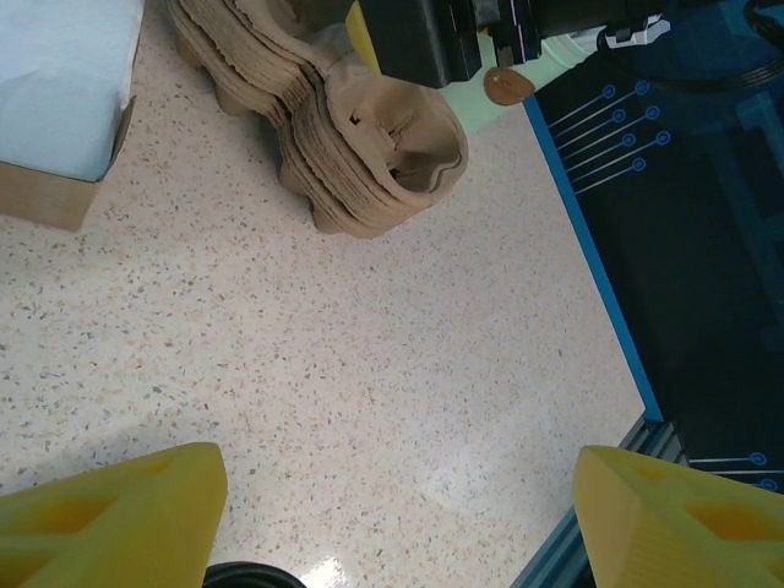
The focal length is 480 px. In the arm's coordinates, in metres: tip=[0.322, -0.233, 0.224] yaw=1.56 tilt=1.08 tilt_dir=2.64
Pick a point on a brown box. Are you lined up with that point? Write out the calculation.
Brown box: at (39, 196)
Where the gripper would land if it went straight down: (124, 487)
Offset right in the picture: about -0.073 m
Offset up in the picture: about 0.124 m
Picture right, in the arm's axes = (cos(yaw), sin(yaw)) = (cos(1.56), sin(1.56)) = (0.011, 1.000)
Picture up, in the arm's axes = (-sin(yaw), cos(yaw)) = (-1.000, 0.011)
Move = offset right * picture right + offset up * picture up = -0.073 * (0.011, 1.000) + 0.124 * (-1.000, 0.011) = (-0.125, -0.072) m
Target = tip + move = (0.322, -0.233) + (-0.125, -0.072) = (0.197, -0.305) m
Length of the move = sqrt((-0.125)^2 + (-0.072)^2) = 0.144 m
Lined up (within 0.02 m)? 0.144 >= 0.02, so no
